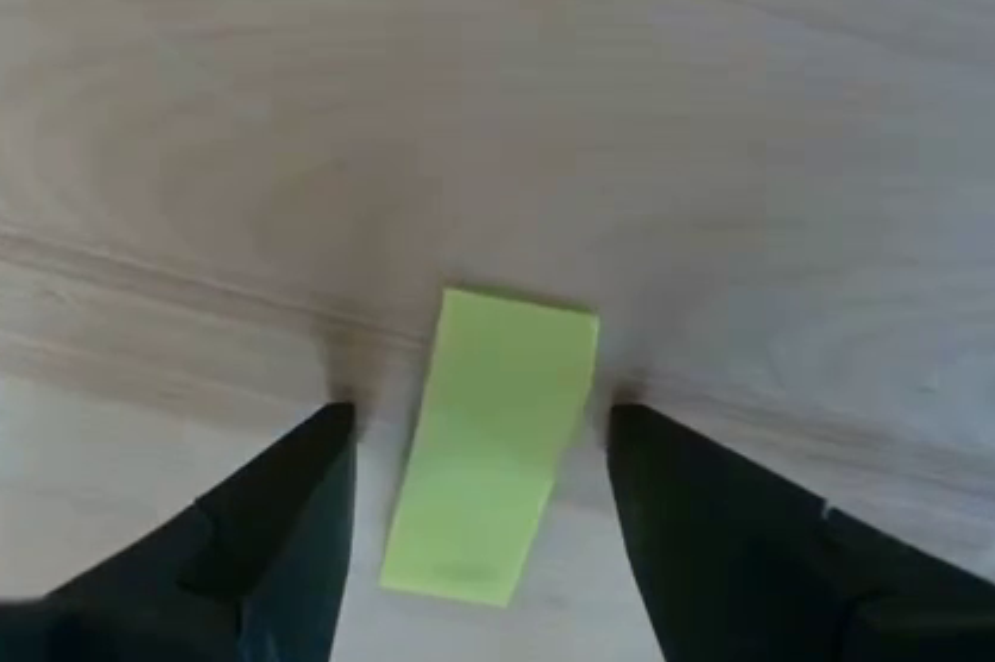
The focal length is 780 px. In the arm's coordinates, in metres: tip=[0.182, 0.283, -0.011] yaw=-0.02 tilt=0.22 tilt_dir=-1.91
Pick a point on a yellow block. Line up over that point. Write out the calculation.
Yellow block: pixel (489, 444)
Where the gripper would land: (490, 435)
Error right in the image: about -0.001 m
Error up in the image: about 0.002 m
Image right, in the arm's axes = (cos(yaw), sin(yaw)) = (cos(-0.02), sin(-0.02)) = (1.000, -0.020)
Image up, in the arm's axes = (-sin(yaw), cos(yaw)) = (0.020, 1.000)
Move = error right * image right + error up * image up = -0.001 * (1.000, -0.020) + 0.002 * (0.020, 1.000) = (-0.001, 0.002) m
Target = tip + move = (0.182, 0.283) + (-0.001, 0.002) = (0.181, 0.285) m
Distance to move = sqrt((-0.001)^2 + 0.002^2) = 0.002 m
Lined up before the move (within 0.02 m)? 0.002 < 0.02, so yes
